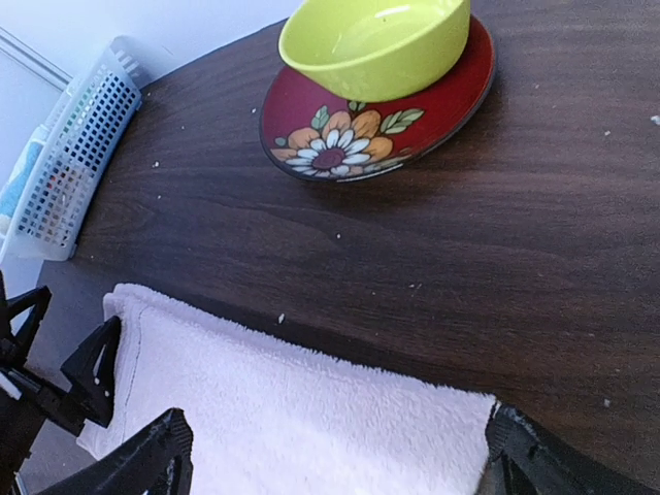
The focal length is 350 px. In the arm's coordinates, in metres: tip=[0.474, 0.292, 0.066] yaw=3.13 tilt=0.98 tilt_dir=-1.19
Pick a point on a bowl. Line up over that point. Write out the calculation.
Bowl: pixel (335, 33)
Going straight down, the gripper lands at: (399, 423)
Offset right in the picture ≈ -0.004 m
Offset up in the picture ≈ 0.220 m
Picture right, in the arm's axes = (cos(yaw), sin(yaw)) = (cos(3.13), sin(3.13)) = (-1.000, 0.012)
Picture up, in the arm's axes = (-sin(yaw), cos(yaw)) = (-0.012, -1.000)
Move = offset right * picture right + offset up * picture up = -0.004 * (-1.000, 0.012) + 0.220 * (-0.012, -1.000) = (0.001, -0.220) m
New position = tip + move = (0.474, 0.292) + (0.001, -0.220) = (0.475, 0.072) m
Length of the move = sqrt(0.001^2 + (-0.220)^2) = 0.220 m
Lined up to begin with (within 0.02 m)? 0.220 >= 0.02, so no
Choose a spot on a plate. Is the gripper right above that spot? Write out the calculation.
Plate: pixel (322, 136)
Going straight down, the gripper lands at: (399, 423)
Offset right in the picture ≈ -0.031 m
Offset up in the picture ≈ 0.160 m
Picture right, in the arm's axes = (cos(yaw), sin(yaw)) = (cos(3.13), sin(3.13)) = (-1.000, 0.012)
Picture up, in the arm's axes = (-sin(yaw), cos(yaw)) = (-0.012, -1.000)
Move = offset right * picture right + offset up * picture up = -0.031 * (-1.000, 0.012) + 0.160 * (-0.012, -1.000) = (0.029, -0.160) m
New position = tip + move = (0.474, 0.292) + (0.029, -0.160) = (0.503, 0.132) m
Length of the move = sqrt(0.029^2 + (-0.160)^2) = 0.163 m
Lined up (within 0.02 m)? 0.163 >= 0.02, so no
